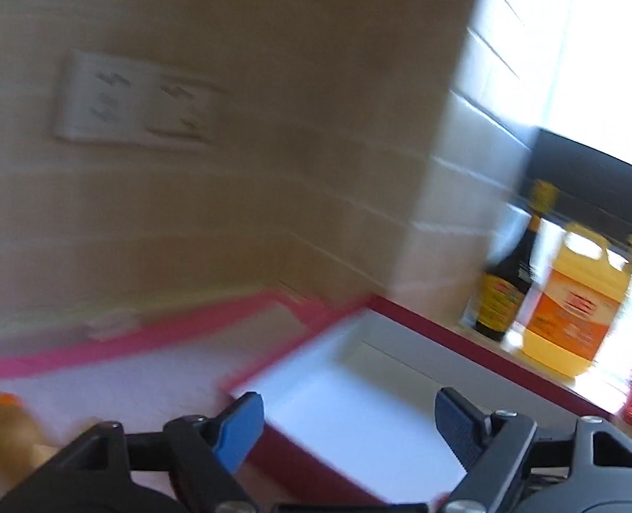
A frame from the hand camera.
| greater camera distance (the surface at column 60, row 440, the surface at column 363, row 152) | the surface at column 363, row 152 |
| the surface at column 234, row 265 / the surface at column 363, row 152 distance | 8.8 in |
| nearer the camera, the surface at column 355, row 185 or the surface at column 504, row 351 | the surface at column 355, row 185 |
| depth order the surface at column 619, row 450 vs the surface at column 536, row 282 - farther | the surface at column 536, row 282 |
| the surface at column 234, row 265 camera depth | 20.5 in |
| straight-line distance the surface at column 619, row 450 to the surface at column 60, row 440 | 13.7 in |
| d(the surface at column 504, row 351, the surface at column 355, row 185) | 14.1 in |
